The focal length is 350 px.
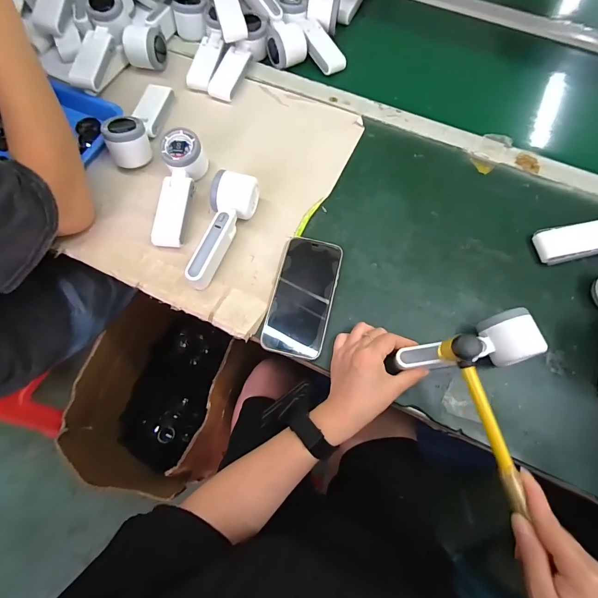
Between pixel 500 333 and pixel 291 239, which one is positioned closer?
pixel 500 333

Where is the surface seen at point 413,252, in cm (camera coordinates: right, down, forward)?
(15.9, -6.4, 48.3)

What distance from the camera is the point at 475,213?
19.96 inches

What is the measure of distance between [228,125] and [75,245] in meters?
0.30

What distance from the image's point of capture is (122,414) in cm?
91.2

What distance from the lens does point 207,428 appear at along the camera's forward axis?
68.7cm

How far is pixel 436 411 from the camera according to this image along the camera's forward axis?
1.334 ft

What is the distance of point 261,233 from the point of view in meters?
0.49

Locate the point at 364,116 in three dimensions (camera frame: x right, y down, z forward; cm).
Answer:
(10.8, -30.0, 57.3)

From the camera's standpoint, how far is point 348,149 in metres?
0.55

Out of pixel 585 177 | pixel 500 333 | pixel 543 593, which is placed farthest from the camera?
pixel 585 177

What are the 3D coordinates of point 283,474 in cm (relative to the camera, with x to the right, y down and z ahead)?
(-1.7, 19.1, 37.9)

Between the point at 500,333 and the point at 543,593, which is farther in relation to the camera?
the point at 500,333

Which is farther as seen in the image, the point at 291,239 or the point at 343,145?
the point at 343,145

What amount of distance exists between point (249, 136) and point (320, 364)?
1.268 ft

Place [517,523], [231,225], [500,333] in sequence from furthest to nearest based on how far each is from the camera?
[231,225]
[500,333]
[517,523]

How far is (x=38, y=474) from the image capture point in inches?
39.57

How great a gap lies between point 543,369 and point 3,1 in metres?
0.76

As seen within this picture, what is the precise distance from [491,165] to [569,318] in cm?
25.3

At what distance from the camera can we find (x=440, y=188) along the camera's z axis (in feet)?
1.71

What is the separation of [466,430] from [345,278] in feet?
0.76

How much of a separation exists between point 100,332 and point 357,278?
0.54 metres

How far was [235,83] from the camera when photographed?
1.919ft
